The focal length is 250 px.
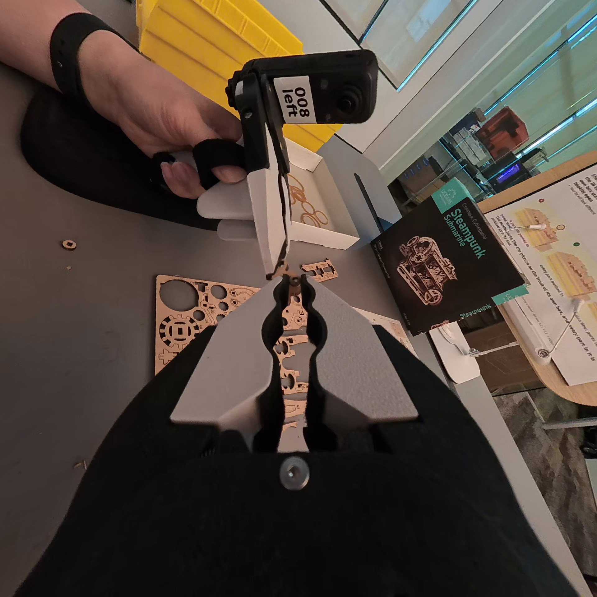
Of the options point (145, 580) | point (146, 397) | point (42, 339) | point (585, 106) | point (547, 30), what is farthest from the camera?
point (585, 106)

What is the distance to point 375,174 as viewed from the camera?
0.752 m

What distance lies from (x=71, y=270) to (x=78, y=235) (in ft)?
0.104

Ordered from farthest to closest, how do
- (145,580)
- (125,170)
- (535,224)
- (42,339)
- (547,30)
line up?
(547,30), (535,224), (125,170), (42,339), (145,580)

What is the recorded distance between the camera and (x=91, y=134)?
214 millimetres

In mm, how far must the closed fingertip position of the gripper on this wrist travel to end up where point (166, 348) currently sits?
116

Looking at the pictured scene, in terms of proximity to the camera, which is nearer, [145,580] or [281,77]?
[145,580]

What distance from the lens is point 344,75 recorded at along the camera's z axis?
0.605 feet

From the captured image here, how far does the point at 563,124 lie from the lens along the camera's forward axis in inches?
150.02

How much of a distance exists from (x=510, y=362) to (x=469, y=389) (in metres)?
2.388

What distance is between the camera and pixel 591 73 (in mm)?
3218

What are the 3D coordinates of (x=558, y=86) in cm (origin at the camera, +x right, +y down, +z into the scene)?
(338.8, -275.7, 326.3)

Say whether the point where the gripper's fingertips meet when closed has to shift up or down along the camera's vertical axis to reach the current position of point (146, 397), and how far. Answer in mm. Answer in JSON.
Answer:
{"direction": "down", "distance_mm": 41}

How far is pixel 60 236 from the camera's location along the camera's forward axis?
0.601 ft

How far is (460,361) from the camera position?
19.95 inches

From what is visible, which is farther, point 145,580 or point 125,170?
point 125,170

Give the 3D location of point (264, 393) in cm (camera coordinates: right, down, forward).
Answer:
(-1.0, 2.7, 7.1)

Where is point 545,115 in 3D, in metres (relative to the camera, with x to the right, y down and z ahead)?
(3.551, -2.635, 3.600)

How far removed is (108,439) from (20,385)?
5.34 inches

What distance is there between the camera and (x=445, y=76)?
2647 millimetres

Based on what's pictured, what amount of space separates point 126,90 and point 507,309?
0.520 meters

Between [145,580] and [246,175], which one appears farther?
[246,175]

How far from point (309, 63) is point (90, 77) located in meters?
0.166

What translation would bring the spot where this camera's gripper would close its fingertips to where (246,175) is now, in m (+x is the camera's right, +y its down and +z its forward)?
(-0.034, -0.072, 0.020)

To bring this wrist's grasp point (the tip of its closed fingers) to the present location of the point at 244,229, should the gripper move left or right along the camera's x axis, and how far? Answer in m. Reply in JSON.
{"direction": "left", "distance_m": 0.041}

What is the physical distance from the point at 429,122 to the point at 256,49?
343.8 cm

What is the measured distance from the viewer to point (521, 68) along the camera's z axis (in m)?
2.948
